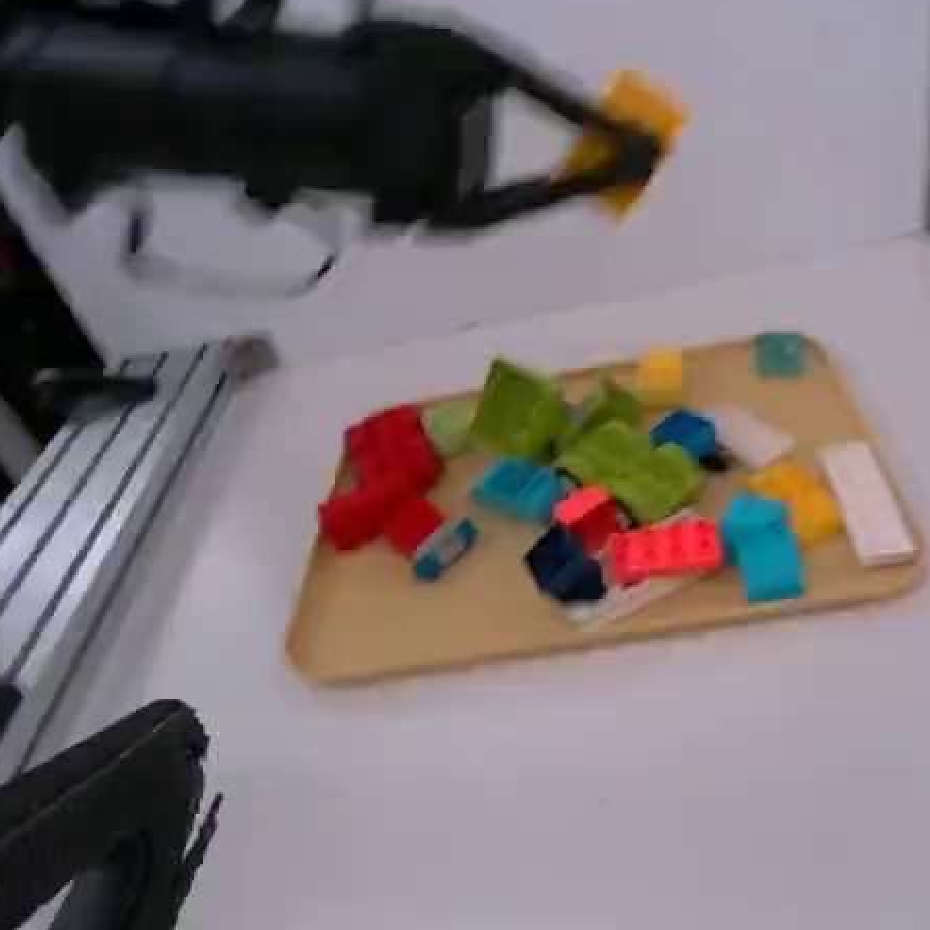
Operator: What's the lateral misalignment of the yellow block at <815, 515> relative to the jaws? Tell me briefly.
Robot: 13.3 cm to the right, approximately.
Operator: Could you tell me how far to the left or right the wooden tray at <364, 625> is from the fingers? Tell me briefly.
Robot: Around 13.8 cm to the left.
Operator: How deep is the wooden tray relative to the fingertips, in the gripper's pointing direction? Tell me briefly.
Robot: 33.0 cm from the fingertips.
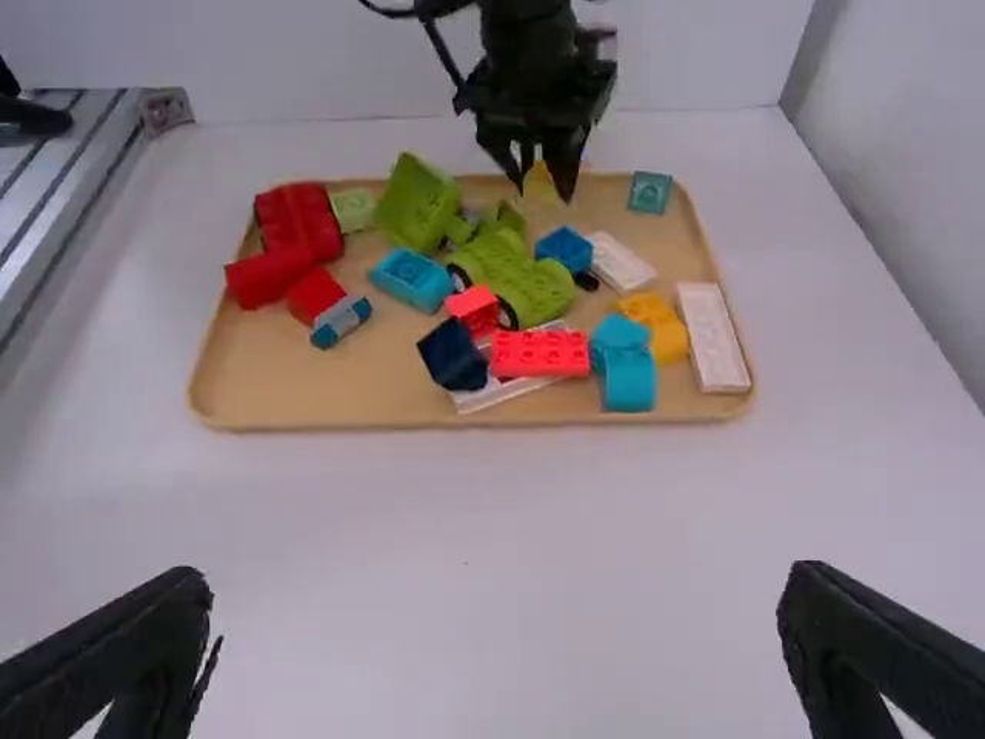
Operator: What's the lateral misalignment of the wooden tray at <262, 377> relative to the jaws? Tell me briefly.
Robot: 16.2 cm to the left, approximately.
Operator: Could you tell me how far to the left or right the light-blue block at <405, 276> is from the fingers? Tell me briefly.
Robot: Around 6.8 cm to the left.
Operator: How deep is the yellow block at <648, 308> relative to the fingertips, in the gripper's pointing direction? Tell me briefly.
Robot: 33.8 cm from the fingertips.
